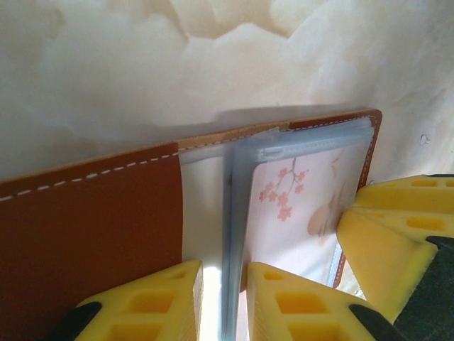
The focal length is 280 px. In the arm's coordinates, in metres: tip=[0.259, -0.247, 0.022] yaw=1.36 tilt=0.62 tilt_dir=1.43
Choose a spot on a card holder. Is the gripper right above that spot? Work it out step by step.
Card holder: at (90, 226)
Going straight down, the gripper lands at: (211, 261)
Error right in the image ≈ -0.035 m
Error up in the image ≈ 0.031 m
Image right, in the arm's axes = (cos(yaw), sin(yaw)) = (cos(1.36), sin(1.36)) = (0.209, 0.978)
Image up, in the arm's axes = (-sin(yaw), cos(yaw)) = (-0.978, 0.209)
Move = error right × image right + error up × image up = -0.035 × (0.209, 0.978) + 0.031 × (-0.978, 0.209) = (-0.038, -0.028) m
Goal = tip + move = (0.259, -0.247) + (-0.038, -0.028) = (0.221, -0.275) m
Length of the move = √((-0.038)² + (-0.028)²) = 0.047 m
Lined up (within 0.02 m)? 0.047 ≥ 0.02, so no
